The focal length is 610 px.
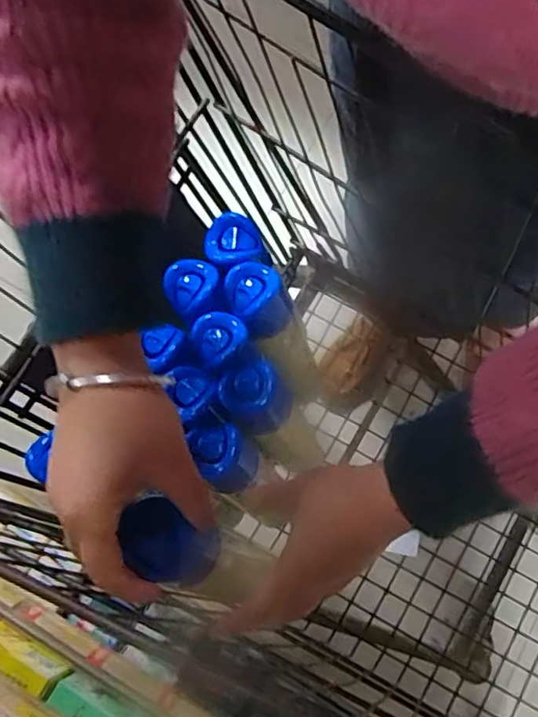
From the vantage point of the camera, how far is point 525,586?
0.612 meters

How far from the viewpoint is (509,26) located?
0.700 feet

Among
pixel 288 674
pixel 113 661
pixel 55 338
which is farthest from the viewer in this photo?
pixel 288 674

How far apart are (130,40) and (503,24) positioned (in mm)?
171

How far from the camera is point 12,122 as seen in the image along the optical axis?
0.962 feet

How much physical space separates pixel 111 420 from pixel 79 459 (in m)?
0.024

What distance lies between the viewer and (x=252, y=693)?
84.7 cm

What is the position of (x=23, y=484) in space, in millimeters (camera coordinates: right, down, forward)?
(-203, 105, 515)

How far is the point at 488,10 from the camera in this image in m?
0.212

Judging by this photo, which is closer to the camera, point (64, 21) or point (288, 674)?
point (64, 21)

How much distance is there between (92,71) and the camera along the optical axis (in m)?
0.286

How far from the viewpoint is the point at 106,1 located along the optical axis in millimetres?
282

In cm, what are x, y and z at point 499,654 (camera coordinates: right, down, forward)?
(22.9, 29.6, 58.6)

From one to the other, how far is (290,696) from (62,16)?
2.783ft

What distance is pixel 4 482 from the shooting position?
511 mm

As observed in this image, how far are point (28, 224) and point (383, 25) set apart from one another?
0.184 metres

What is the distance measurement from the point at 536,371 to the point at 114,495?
0.214 meters

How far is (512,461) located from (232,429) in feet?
0.807

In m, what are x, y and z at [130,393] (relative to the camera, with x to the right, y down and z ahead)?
(-0.071, 0.018, 0.318)

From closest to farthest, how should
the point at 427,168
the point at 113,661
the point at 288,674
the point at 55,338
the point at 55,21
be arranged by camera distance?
the point at 55,21, the point at 55,338, the point at 427,168, the point at 113,661, the point at 288,674

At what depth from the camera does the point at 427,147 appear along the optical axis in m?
0.568

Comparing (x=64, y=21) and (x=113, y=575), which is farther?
(x=113, y=575)

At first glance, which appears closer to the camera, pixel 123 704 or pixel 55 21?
pixel 55 21
